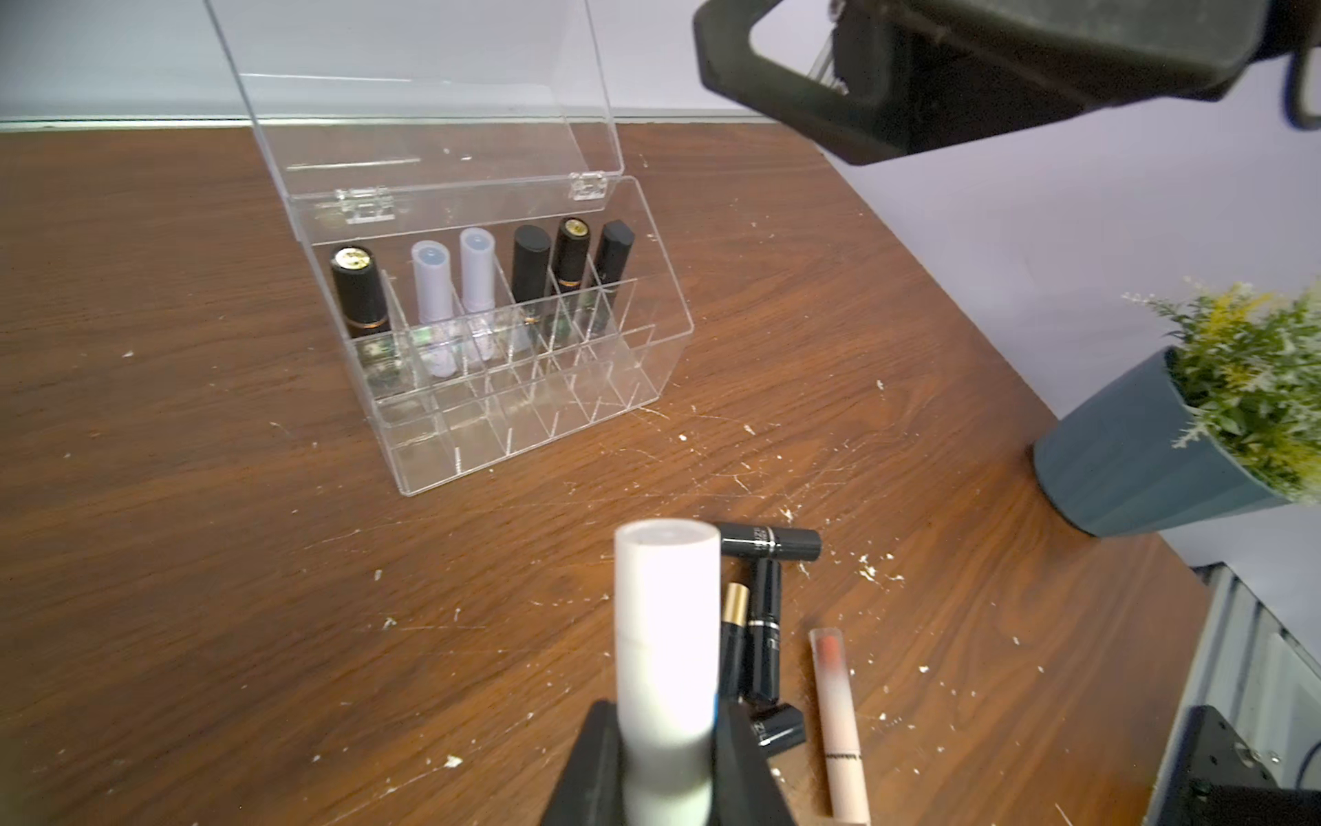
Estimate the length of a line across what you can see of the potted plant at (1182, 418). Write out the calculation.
True size ~ 16.8 cm
Opposite edges: (1166, 301), (1197, 520)
Size in pixels = sqrt((1197 - 1166)**2 + (520 - 301)**2) = 221 px
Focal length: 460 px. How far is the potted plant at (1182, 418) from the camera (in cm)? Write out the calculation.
Depth = focal length * true size / size in pixels = 460 * 16.8 / 221 = 35.0 cm
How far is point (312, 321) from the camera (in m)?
0.284
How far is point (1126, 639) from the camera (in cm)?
39.4
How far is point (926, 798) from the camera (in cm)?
27.3
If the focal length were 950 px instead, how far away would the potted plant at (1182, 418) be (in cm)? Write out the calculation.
Depth = focal length * true size / size in pixels = 950 * 16.8 / 221 = 72.2 cm
